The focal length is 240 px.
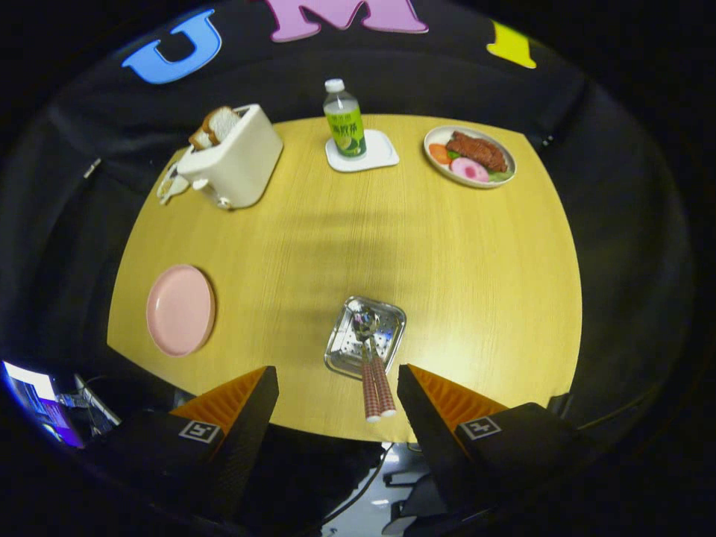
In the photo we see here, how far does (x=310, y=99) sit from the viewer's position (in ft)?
1.691

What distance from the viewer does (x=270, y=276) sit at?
40.3 cm

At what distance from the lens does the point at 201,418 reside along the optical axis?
0.070m

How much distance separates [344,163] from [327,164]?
41 millimetres

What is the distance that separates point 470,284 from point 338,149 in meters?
0.371

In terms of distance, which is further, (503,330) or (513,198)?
(513,198)

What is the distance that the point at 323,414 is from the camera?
316 millimetres

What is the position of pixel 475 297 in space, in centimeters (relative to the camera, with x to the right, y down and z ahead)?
(18.0, 4.9, 34.1)

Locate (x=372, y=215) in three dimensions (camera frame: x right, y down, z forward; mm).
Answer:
(26, -105, 412)

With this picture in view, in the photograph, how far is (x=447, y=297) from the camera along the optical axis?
349mm

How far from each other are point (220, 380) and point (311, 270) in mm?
294

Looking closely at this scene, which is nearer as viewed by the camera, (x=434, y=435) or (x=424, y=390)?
(x=434, y=435)

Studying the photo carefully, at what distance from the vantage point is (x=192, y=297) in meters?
0.409

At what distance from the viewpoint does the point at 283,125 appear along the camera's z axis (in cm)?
56.4

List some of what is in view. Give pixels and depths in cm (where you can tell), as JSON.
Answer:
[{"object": "spoon", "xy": [382, 387]}, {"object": "shiny perforated metal cutlery holder", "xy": [344, 349], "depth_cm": 32.3}, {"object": "pink plate", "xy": [180, 309], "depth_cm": 40.5}, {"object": "lit screen", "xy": [35, 399]}, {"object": "green-labelled bottle", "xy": [344, 119], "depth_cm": 33.4}, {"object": "round yellow table", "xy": [475, 276], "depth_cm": 35.1}]

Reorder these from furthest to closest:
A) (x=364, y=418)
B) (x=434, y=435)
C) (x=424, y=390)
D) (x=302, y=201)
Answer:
(x=302, y=201) > (x=364, y=418) > (x=424, y=390) > (x=434, y=435)

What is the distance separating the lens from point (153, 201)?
0.567m

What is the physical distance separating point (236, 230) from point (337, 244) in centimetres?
22.1
